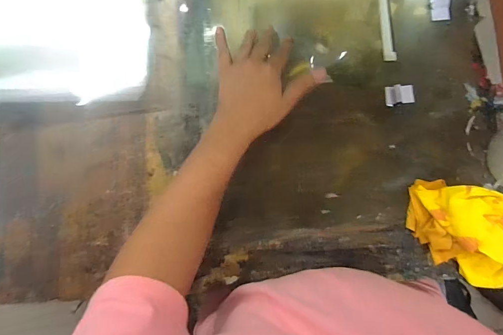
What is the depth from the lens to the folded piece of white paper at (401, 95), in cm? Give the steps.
Opposite edges: (384, 95), (414, 95)
True size parallel to the image plane ≈ 4.4 cm
Apparent size = 414 - 384 = 30 px
Focal length ≈ 330 px
Depth = focal length · true size / apparent size = 330 · 4.4 / 30 = 48.4 cm
